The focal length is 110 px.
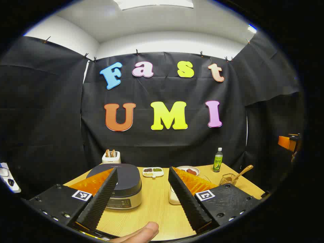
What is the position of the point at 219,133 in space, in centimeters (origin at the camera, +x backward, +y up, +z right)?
(-98.0, -14.0, 59.4)

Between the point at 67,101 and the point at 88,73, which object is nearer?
the point at 67,101

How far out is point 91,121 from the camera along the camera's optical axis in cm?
88.5

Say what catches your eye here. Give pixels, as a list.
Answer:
- counter (157, 209)

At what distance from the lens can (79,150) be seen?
0.799m

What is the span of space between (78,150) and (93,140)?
200mm

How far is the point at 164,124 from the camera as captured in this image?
1001 mm

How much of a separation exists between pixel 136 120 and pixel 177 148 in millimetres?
489

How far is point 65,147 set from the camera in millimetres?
644

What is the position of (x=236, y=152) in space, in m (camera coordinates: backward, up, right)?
(-0.937, -0.376, 0.835)

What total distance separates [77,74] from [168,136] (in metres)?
1.207

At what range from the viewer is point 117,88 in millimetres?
970

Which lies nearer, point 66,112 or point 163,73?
point 66,112

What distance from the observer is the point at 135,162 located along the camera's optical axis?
0.939 m

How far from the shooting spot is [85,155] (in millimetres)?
858

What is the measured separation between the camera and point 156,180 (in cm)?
61.4

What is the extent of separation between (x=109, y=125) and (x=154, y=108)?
467mm
